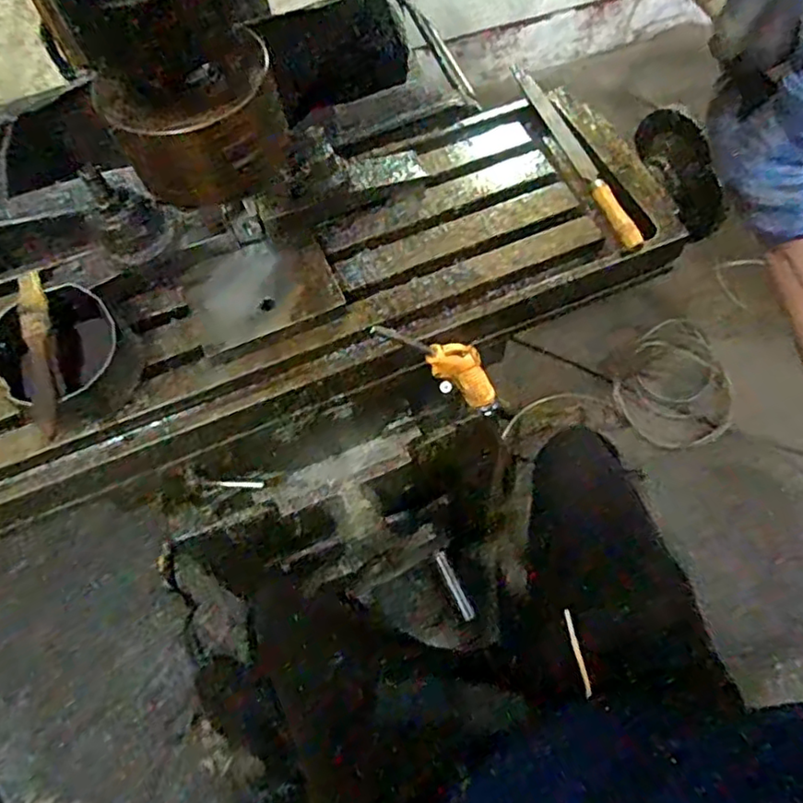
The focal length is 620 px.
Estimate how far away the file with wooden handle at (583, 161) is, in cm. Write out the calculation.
Edge pixels: (516, 67), (637, 249)
Real size across the view ~ 22.9 cm
Size in the image = sqrt((637 - 516)**2 + (249 - 67)**2) = 219 px
Depth = focal length * real size / size in the image = 620 * 22.9 / 219 = 64.8 cm
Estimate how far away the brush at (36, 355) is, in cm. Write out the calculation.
Edge pixels: (32, 271), (47, 439)
Real size across the view ~ 13.7 cm
Size in the image = sqrt((47 - 32)**2 + (439 - 271)**2) = 169 px
Depth = focal length * real size / size in the image = 620 * 13.7 / 169 = 50.3 cm
